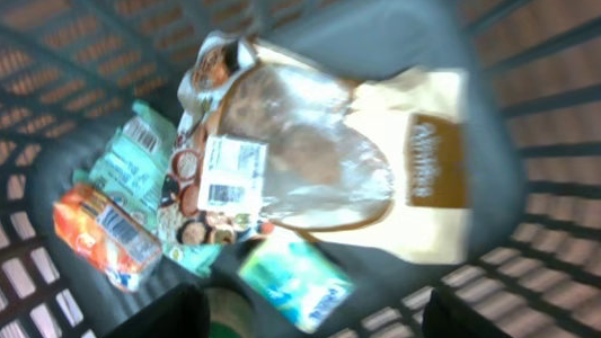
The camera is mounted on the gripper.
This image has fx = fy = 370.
How much distance separates the camera from the surface at (x=148, y=168)?
27.6 cm
what's the real distance the surface at (x=244, y=97) to the surface at (x=337, y=47)
9.9 cm
What depth does the camera see the surface at (x=319, y=195) at?
27.1 cm
Check if the surface at (x=244, y=97) is closer to camera than the surface at (x=337, y=47).
yep
Judge whether the surface at (x=116, y=175) lies more than 13 cm away from the camera.
yep
Camera-to-surface at (x=569, y=177) range?
25.5 cm
